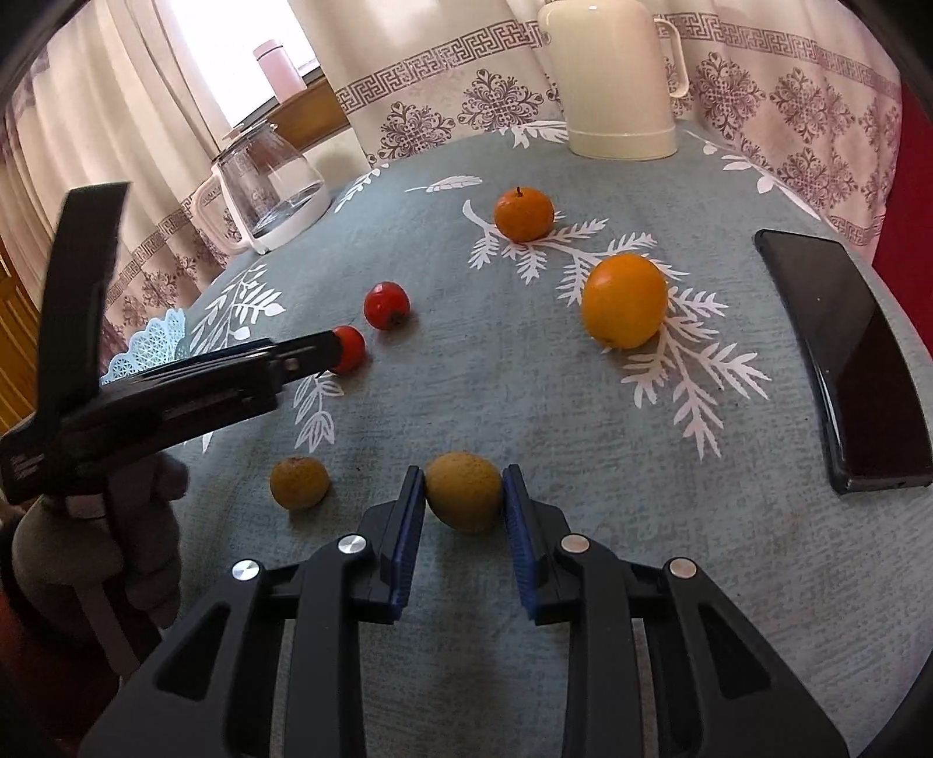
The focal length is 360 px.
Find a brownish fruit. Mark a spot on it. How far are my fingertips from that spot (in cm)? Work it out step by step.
Where the fingertips would meet: pixel (467, 483), depth ≈ 12.9 cm
Brownish fruit: pixel (465, 485), depth ≈ 10.8 cm
Forward = object depth - fingertip depth = 10.8 - 12.9 = -2.1 cm
Right of the fingertips ≈ -0.1 cm
Down from the fingertips ≈ -0.5 cm
Distance = √(forward² + right² + down²) = √((-2.1)² + (-0.1)² + (-0.5)²) = 2.2 cm
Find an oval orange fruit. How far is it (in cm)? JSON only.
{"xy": [623, 306], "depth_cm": 12.9}
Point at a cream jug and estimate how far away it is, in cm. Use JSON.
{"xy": [597, 106], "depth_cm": 24.7}
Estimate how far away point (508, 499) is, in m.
0.10
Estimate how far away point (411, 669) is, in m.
0.09
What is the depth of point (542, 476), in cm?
12.4
